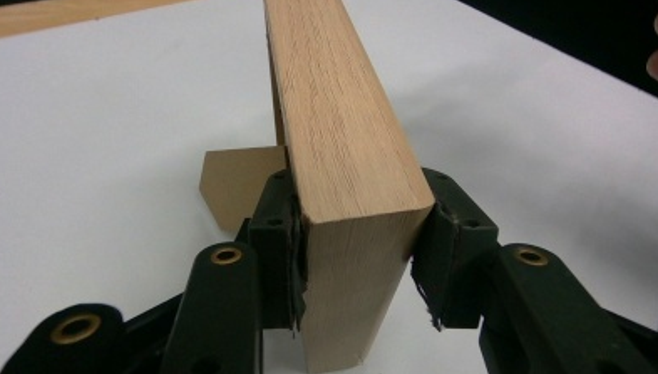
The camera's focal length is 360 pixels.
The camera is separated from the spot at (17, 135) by 9 in.
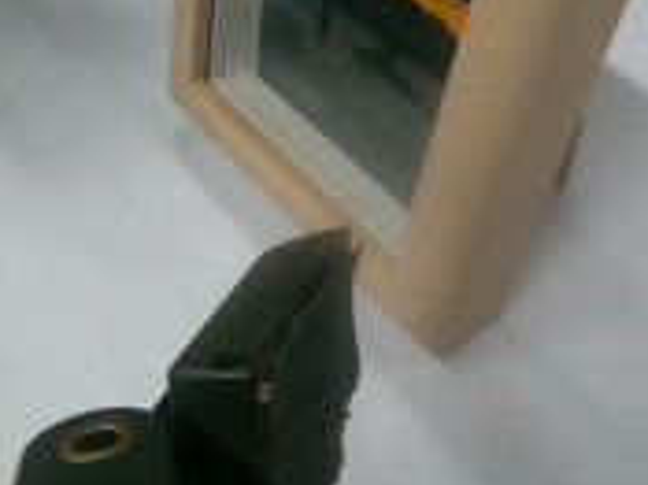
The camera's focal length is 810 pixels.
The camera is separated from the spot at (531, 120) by 6 in.
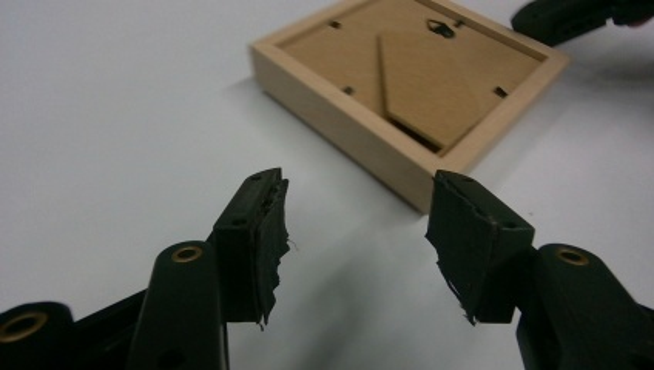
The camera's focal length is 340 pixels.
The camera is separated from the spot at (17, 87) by 8 in.
